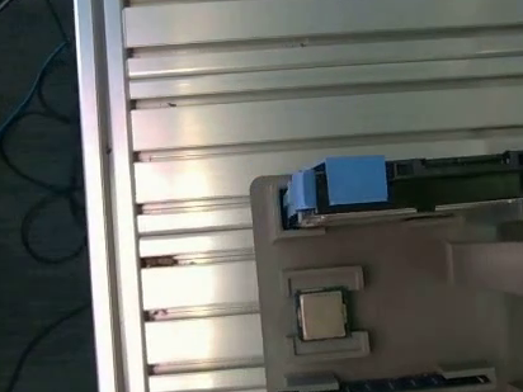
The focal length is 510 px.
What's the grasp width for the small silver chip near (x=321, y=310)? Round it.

3cm.

